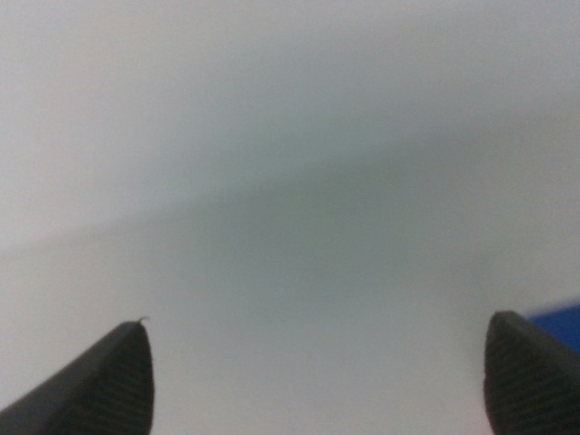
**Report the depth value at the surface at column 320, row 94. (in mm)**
595

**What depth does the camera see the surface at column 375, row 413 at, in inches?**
19.0

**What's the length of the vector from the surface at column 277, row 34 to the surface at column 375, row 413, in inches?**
14.3

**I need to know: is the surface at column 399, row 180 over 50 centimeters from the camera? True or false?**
True

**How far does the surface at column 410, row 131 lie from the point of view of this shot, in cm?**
68.2

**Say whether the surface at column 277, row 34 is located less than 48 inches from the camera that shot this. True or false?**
True

